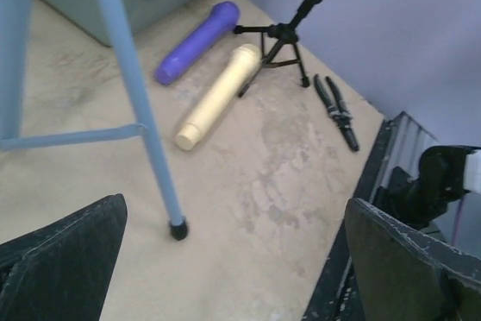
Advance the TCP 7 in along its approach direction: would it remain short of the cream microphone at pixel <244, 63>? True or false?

true

